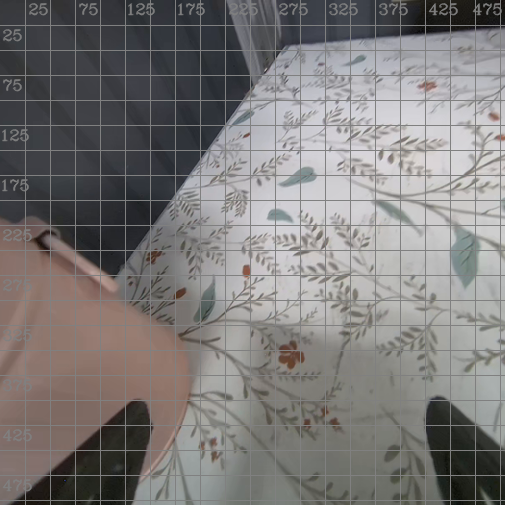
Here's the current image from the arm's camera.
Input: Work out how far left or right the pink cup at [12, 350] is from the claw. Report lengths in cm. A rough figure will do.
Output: I need to move sideways to line up with the pink cup at [12, 350], and the move is 8 cm to the left.
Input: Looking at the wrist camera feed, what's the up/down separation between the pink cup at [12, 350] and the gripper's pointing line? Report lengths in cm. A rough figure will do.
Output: In the eye-in-hand camera, the up/down gap between the gripper's aim and the pink cup at [12, 350] is 3 cm up.
